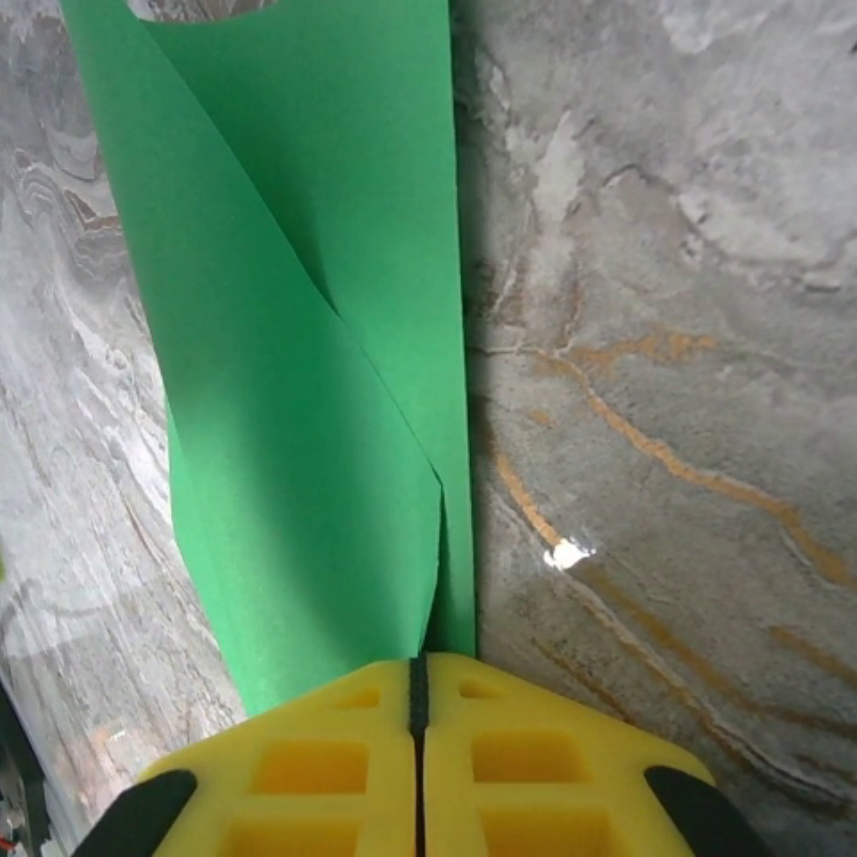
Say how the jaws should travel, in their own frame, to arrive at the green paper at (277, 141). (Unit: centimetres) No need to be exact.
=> 2 cm left, 7 cm up, 4 cm forward
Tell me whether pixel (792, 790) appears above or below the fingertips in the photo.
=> below
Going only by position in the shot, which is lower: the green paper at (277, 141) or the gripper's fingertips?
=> the gripper's fingertips
